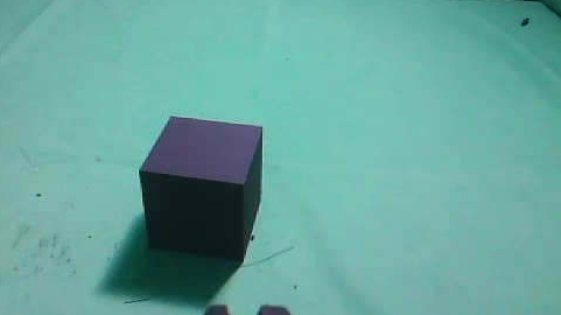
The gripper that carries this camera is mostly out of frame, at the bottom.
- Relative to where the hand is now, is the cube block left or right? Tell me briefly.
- I'd say left.
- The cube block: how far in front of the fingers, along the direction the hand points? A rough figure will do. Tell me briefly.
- About 0.16 m along the axis.
